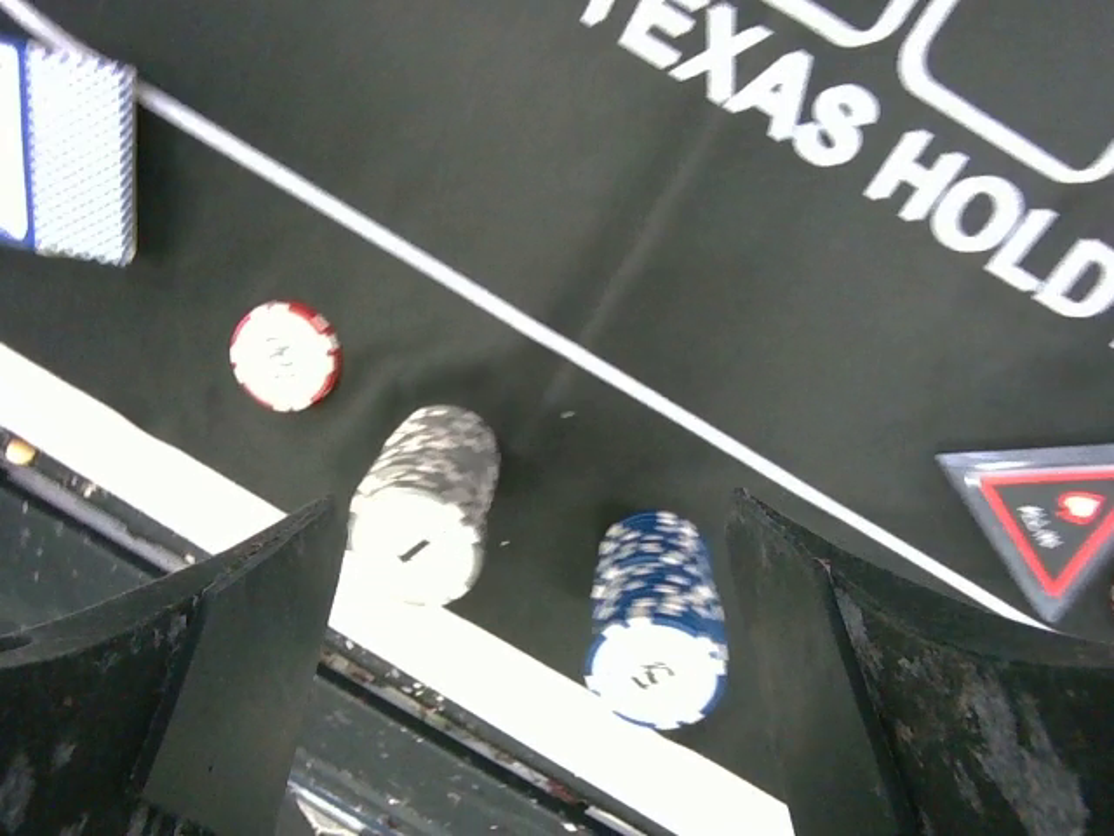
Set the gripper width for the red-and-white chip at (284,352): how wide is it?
43 millimetres
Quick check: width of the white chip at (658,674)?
39 millimetres
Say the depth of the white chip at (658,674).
202 millimetres
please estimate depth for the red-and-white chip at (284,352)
254 millimetres
